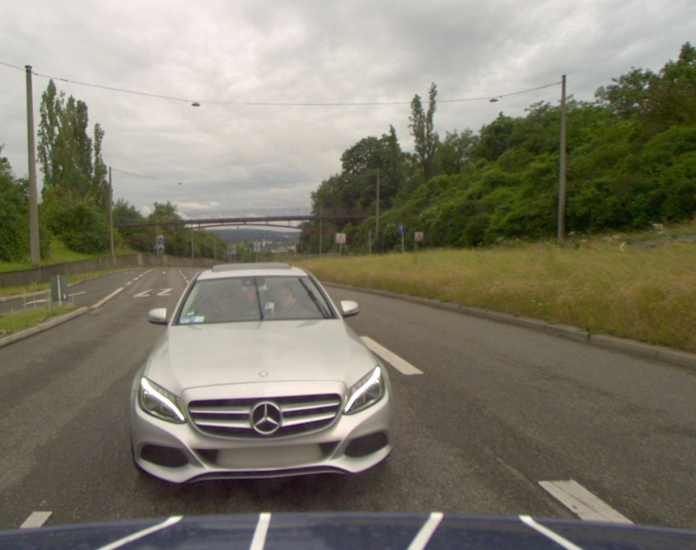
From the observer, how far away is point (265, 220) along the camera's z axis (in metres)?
77.8

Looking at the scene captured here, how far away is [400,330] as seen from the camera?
11.0 metres

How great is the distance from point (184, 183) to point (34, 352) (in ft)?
170

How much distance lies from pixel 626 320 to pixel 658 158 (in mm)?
28064

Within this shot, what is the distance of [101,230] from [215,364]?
52.1m

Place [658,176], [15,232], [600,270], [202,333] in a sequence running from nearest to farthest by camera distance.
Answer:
[202,333]
[600,270]
[15,232]
[658,176]

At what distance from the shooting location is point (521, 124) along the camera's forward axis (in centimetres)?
6532

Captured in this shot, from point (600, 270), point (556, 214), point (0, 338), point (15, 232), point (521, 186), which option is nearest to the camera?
point (0, 338)

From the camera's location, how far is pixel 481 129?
3170 inches

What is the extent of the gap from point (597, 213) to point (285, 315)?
1239 inches

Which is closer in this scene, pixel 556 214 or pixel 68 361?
pixel 68 361

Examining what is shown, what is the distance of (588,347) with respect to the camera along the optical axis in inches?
336

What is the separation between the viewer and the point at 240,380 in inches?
132

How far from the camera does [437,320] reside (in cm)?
1243

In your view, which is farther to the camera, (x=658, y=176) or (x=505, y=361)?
(x=658, y=176)

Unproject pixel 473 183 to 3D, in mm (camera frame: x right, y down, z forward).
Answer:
(13694, -10517, 60886)

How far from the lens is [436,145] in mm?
74163

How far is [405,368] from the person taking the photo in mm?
7393

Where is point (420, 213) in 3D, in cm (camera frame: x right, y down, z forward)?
(804, -740, 6254)

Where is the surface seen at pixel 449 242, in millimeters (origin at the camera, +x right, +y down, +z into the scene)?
(9382, -3278, 52237)

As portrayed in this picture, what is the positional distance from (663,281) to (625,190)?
25469 millimetres

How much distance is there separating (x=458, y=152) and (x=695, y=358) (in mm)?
78395

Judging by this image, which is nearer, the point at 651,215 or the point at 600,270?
the point at 600,270
